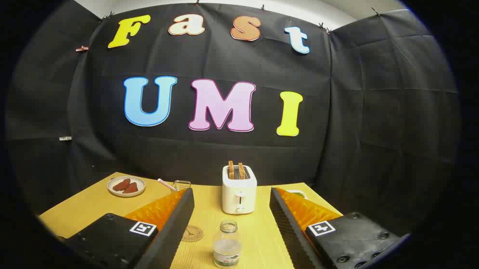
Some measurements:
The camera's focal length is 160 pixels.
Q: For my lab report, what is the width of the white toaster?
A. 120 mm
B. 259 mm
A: A
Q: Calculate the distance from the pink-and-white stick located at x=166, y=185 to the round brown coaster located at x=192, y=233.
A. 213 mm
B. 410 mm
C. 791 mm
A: A
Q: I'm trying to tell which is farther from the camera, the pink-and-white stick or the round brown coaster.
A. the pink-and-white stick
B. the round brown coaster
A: A
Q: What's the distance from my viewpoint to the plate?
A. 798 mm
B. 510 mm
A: B
